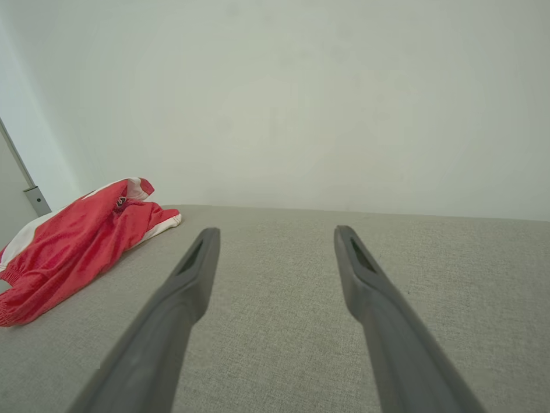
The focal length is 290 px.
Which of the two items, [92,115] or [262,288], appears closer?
[262,288]

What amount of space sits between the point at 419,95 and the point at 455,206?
213 mm

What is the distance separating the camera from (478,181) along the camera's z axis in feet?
1.615

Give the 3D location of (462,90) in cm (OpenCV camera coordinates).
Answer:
(30.4, -18.8, 45.7)

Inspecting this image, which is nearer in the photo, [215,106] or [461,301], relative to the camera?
[461,301]

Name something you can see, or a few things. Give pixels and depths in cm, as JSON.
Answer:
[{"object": "garment", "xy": [71, 247], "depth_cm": 38.9}]

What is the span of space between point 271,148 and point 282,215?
0.797ft

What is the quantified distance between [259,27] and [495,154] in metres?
0.488

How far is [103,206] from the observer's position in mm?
455

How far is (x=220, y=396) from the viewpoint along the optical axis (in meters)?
0.203

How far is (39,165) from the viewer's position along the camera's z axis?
3.452 feet

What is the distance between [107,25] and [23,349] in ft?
2.523

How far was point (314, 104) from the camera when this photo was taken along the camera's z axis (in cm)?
58.0

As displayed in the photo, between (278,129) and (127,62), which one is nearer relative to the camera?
(278,129)

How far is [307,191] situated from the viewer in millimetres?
662

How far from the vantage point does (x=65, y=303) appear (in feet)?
1.163

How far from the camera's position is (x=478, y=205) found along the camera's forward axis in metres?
0.506

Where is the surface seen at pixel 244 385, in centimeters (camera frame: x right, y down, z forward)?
(-2.3, 13.4, 20.5)
